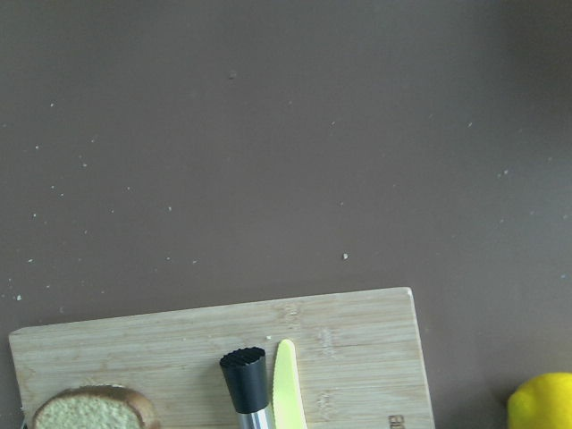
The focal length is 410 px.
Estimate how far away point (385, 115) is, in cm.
28.3
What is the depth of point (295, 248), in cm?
30.3
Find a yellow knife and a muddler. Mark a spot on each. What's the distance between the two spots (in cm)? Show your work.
Yellow knife: at (285, 385), depth ≈ 28.5 cm
Muddler: at (244, 372), depth ≈ 26.8 cm
Gap across the image ≈ 3.1 cm
Depth gap = 28.5 - 26.8 = 1.7 cm
Total distance = sqrt(gap across the image^2 + depth gap^2) = sqrt(3.1^2 + 1.7^2) = 3.5 cm
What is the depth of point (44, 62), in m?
0.338
